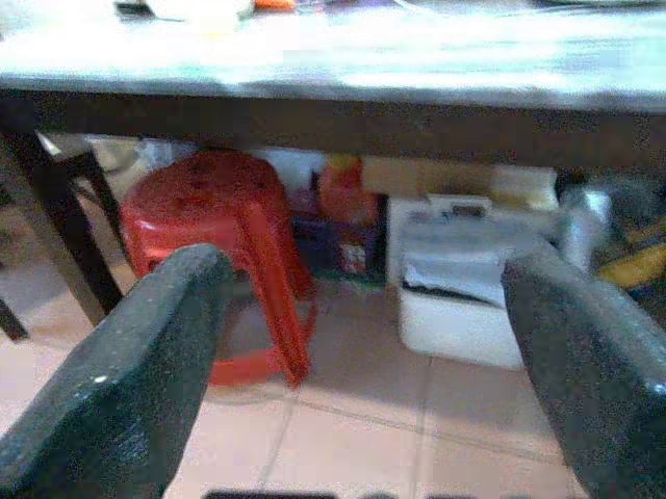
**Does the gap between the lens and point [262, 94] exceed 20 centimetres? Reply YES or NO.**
YES.

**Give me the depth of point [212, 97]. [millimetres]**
462

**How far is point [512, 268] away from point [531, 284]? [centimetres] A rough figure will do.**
1

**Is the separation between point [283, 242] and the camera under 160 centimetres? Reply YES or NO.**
YES.

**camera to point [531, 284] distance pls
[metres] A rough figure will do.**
0.09

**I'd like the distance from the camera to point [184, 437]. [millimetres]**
78

